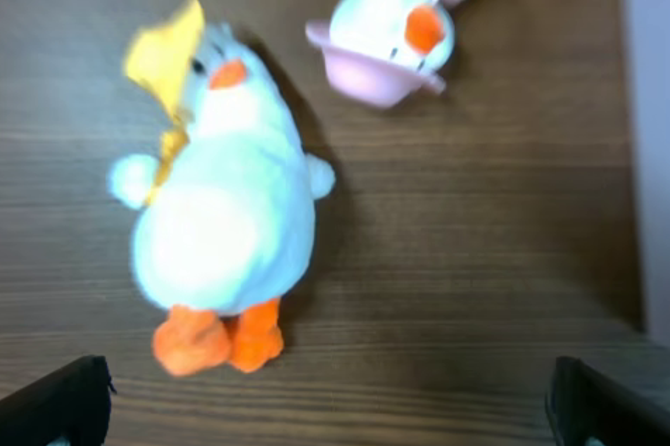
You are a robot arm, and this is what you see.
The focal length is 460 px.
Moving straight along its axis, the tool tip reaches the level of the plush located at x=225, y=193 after 3 in.
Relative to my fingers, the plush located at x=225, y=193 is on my left.
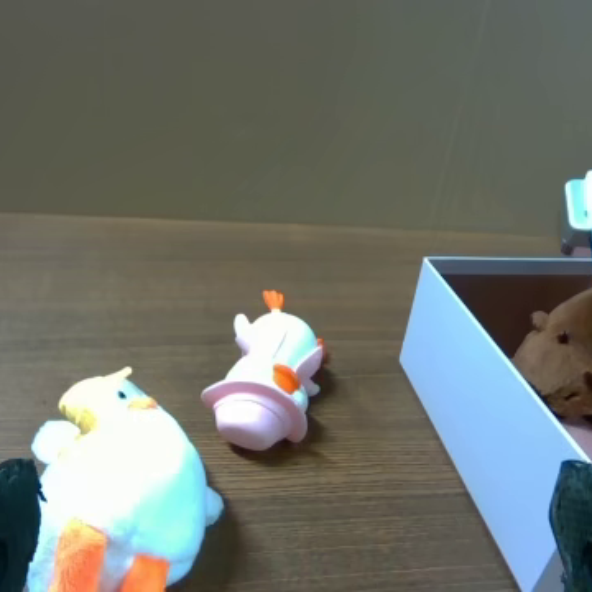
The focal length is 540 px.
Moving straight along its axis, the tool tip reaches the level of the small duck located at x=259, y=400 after 7 in.
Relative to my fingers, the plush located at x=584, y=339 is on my right.
